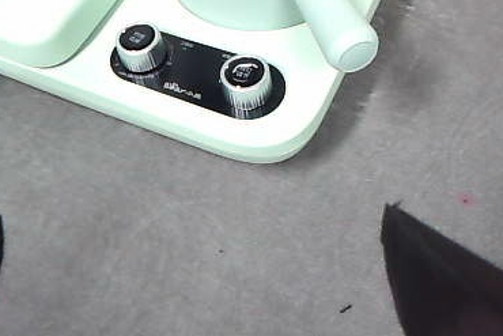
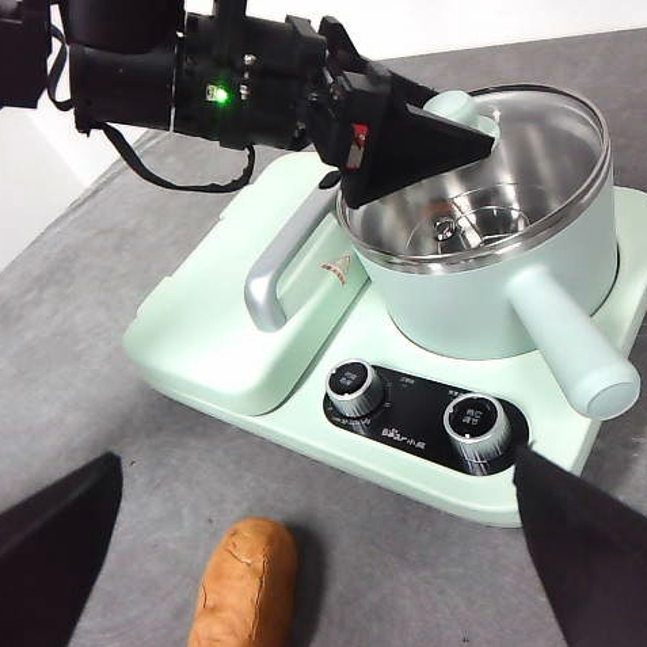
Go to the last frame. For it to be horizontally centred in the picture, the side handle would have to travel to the left.
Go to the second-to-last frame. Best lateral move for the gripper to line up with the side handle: right.
